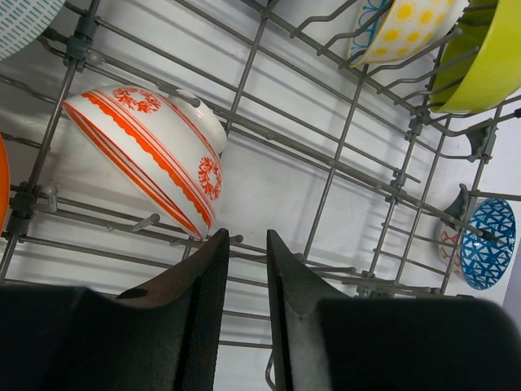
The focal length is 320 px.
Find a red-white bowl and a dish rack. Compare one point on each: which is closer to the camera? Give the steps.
Red-white bowl: pixel (159, 140), depth ≈ 15.7 cm
Dish rack: pixel (80, 56), depth ≈ 19.4 cm
Depths: 15.7 < 19.4
Closer to the camera: red-white bowl
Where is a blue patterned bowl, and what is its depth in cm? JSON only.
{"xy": [482, 261], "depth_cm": 42.9}
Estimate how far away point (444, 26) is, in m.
0.226
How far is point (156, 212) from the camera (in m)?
0.261
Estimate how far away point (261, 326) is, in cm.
32.0
